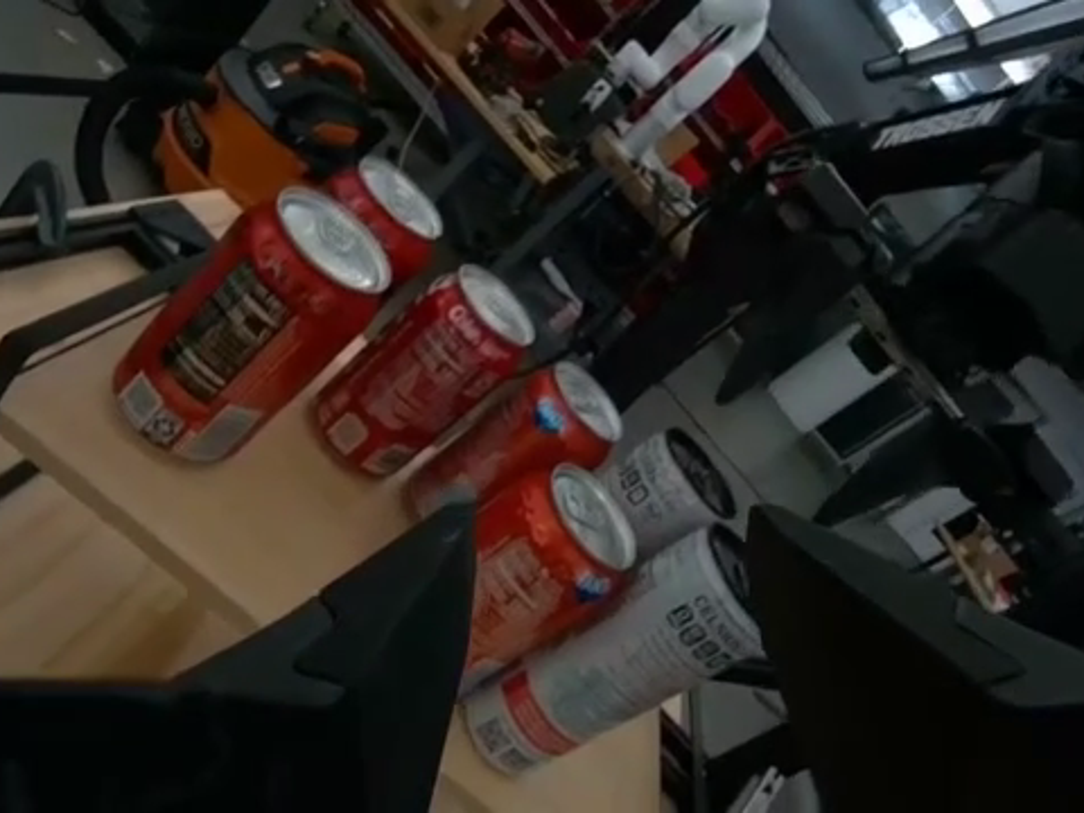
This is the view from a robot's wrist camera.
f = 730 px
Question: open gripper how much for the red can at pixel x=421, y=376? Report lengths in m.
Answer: 0.059 metres

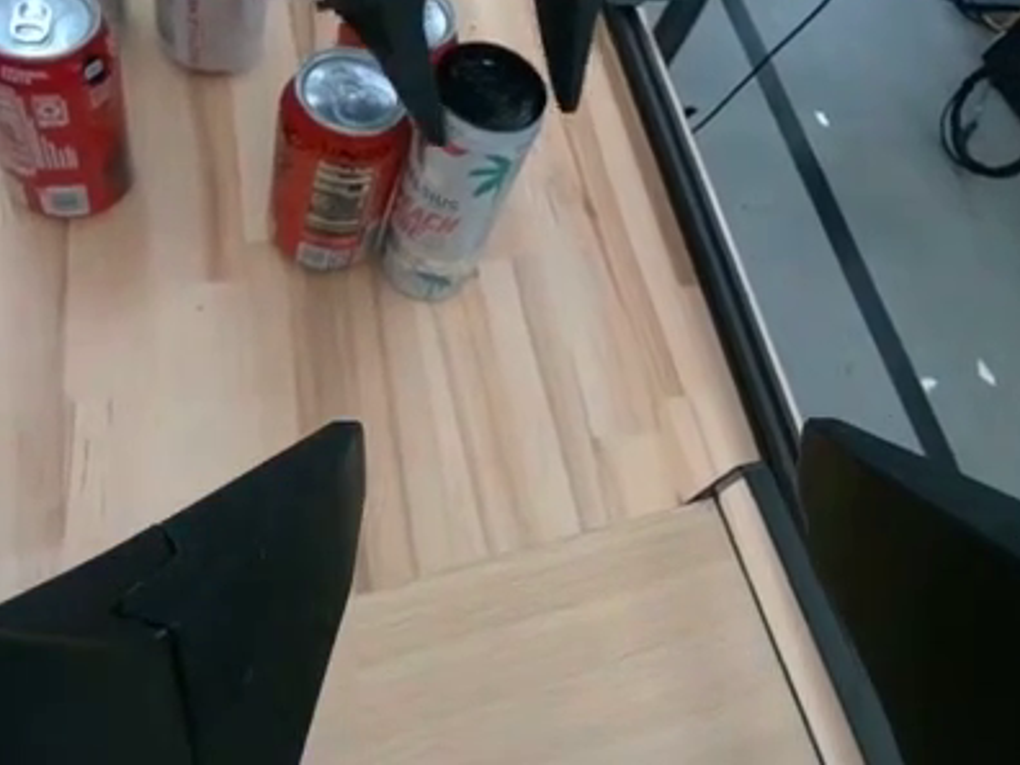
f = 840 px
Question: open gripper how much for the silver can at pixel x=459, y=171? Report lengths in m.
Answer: 0.050 metres

